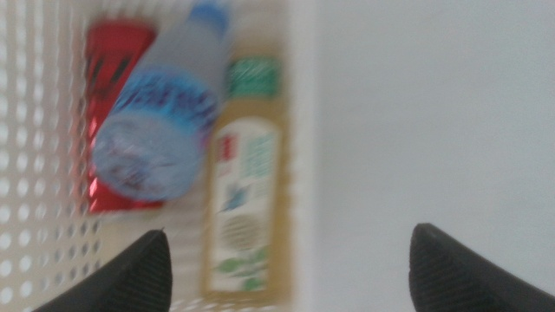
Operator: Calculate the end-effector-frame translation, excluding approach, that aligns the gripper with the red can located at (114, 78). (Unit: m) Roughly is fine. Digits only. Use signs: + is left and down.
Robot: 0.12, -0.02
Operator: How far is it from the fingertips to the yellow-liquid bottle located at (243, 199), in m? Roughly is fine. Digits only.
Robot: 0.16
